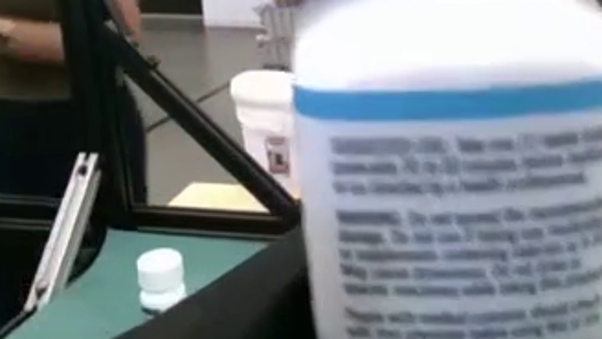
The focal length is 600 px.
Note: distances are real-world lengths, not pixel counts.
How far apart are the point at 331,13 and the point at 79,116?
594 mm

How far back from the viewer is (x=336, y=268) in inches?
2.69

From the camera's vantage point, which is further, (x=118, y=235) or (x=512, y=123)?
(x=118, y=235)

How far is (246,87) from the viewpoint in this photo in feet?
8.139

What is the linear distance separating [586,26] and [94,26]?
1.895 ft

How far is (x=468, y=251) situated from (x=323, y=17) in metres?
0.030

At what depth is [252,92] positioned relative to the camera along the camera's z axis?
2.446 m

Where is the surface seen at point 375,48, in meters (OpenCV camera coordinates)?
(0.008, -0.012, 0.059)

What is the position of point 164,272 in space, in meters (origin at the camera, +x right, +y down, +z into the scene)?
(-0.103, 0.079, 0.494)

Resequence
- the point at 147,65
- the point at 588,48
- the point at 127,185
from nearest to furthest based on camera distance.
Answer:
1. the point at 588,48
2. the point at 147,65
3. the point at 127,185

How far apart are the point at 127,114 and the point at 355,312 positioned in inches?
24.17

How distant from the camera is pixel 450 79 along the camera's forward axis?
57mm

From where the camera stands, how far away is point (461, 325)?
6.5 centimetres

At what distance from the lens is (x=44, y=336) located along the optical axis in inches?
20.68

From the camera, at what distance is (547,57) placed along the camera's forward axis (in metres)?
0.055

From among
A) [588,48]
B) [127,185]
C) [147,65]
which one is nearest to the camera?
[588,48]

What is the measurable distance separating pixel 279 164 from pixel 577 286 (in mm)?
2434

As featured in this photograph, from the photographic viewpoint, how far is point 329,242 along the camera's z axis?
0.068m

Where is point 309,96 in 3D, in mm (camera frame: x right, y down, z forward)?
(1, -8, 63)

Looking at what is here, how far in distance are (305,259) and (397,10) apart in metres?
0.040

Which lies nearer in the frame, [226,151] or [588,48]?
[588,48]

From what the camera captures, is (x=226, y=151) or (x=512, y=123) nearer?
(x=512, y=123)

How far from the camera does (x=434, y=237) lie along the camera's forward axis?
0.063 meters
